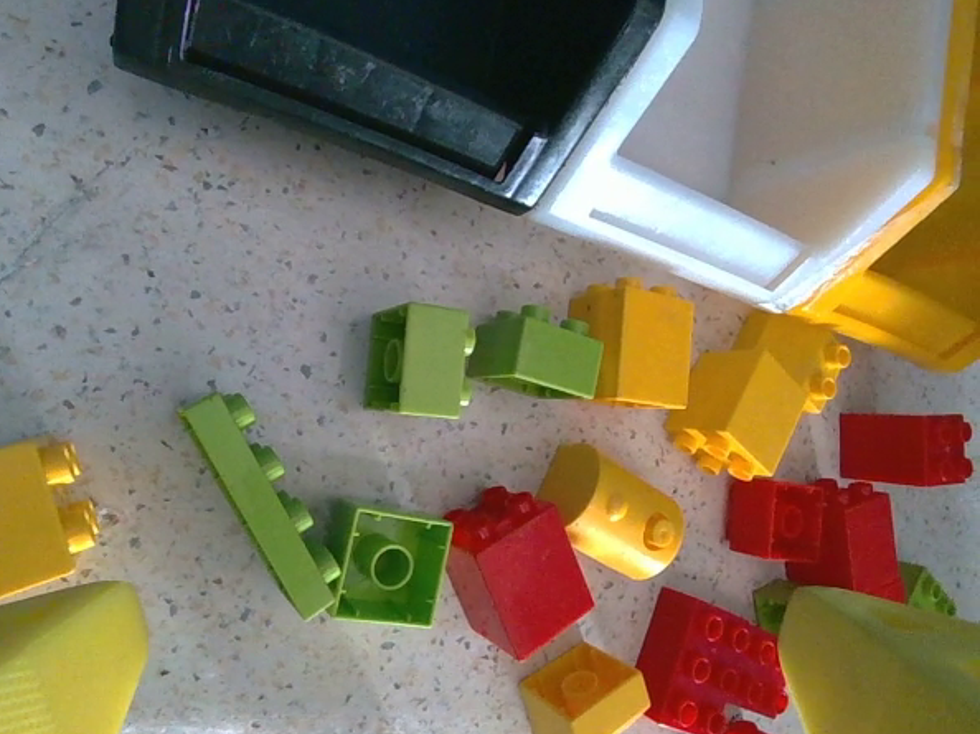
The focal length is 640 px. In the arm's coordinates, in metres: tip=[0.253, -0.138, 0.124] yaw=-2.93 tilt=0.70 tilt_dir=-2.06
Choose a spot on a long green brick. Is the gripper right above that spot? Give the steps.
Long green brick: pixel (245, 465)
Going straight down, the gripper lands at: (309, 524)
Offset right in the image: about -0.017 m
Offset up in the image: about 0.016 m
Image right, in the arm's axes = (cos(yaw), sin(yaw)) = (cos(-2.93), sin(-2.93)) = (-0.978, -0.210)
Image up, in the arm's axes = (-sin(yaw), cos(yaw)) = (0.210, -0.978)
Move = offset right * image right + offset up * image up = -0.017 * (-0.978, -0.210) + 0.016 * (0.210, -0.978) = (0.020, -0.012) m
Target = tip + move = (0.253, -0.138) + (0.020, -0.012) = (0.273, -0.150) m
Length of the move = sqrt(0.020^2 + (-0.012)^2) = 0.023 m
Lined up (within 0.02 m)? 0.023 >= 0.02, so no
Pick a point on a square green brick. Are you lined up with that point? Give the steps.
Square green brick: pixel (391, 555)
Going straight down, the gripper lands at: (309, 524)
Offset right in the image: about 0.028 m
Offset up in the image: about -0.013 m
Image right, in the arm's axes = (cos(yaw), sin(yaw)) = (cos(-2.93), sin(-2.93)) = (-0.978, -0.210)
Image up, in the arm's axes = (-sin(yaw), cos(yaw)) = (0.210, -0.978)
Move = offset right * image right + offset up * image up = 0.028 * (-0.978, -0.210) + (-0.013) * (0.210, -0.978) = (-0.030, 0.007) m
Target = tip + move = (0.253, -0.138) + (-0.030, 0.007) = (0.223, -0.131) m
Length of the move = sqrt((-0.030)^2 + 0.007^2) = 0.031 m
Lined up (within 0.02 m)? 0.031 >= 0.02, so no
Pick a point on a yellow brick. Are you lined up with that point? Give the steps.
Yellow brick: pixel (644, 325)
Going straight down, the gripper lands at: (309, 524)
Offset right in the image: about 0.112 m
Offset up in the image: about 0.059 m
Image right, in the arm's axes = (cos(yaw), sin(yaw)) = (cos(-2.93), sin(-2.93)) = (-0.978, -0.210)
Image up, in the arm's axes = (-sin(yaw), cos(yaw)) = (0.210, -0.978)
Move = offset right * image right + offset up * image up = 0.112 * (-0.978, -0.210) + 0.059 * (0.210, -0.978) = (-0.097, -0.081) m
Target = tip + move = (0.253, -0.138) + (-0.097, -0.081) = (0.156, -0.219) m
Length of the move = sqrt((-0.097)^2 + (-0.081)^2) = 0.126 m
Lined up (within 0.02 m)? 0.126 >= 0.02, so no
